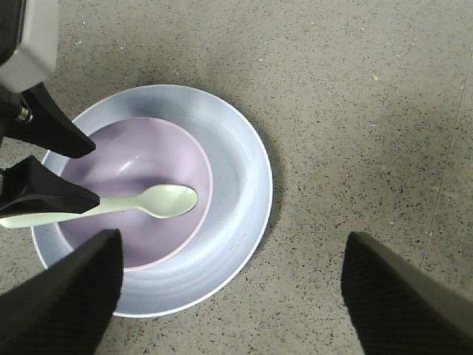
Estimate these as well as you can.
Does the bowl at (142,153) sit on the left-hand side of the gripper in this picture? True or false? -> True
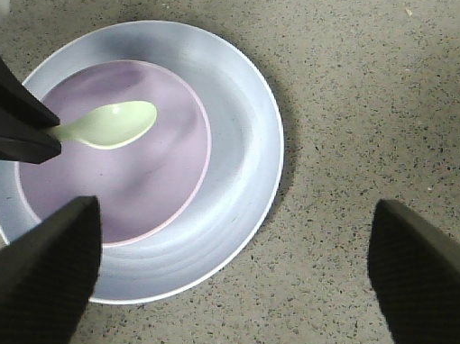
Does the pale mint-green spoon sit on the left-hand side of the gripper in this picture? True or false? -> True
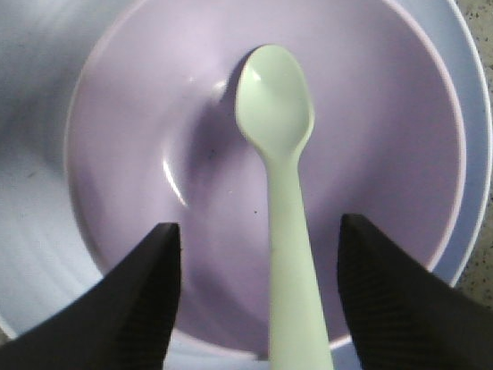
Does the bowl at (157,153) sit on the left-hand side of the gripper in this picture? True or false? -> True
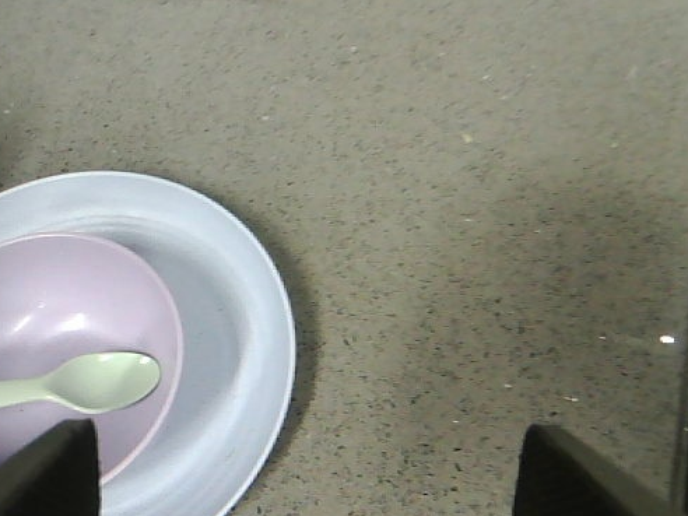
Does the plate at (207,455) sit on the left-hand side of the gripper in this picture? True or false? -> True
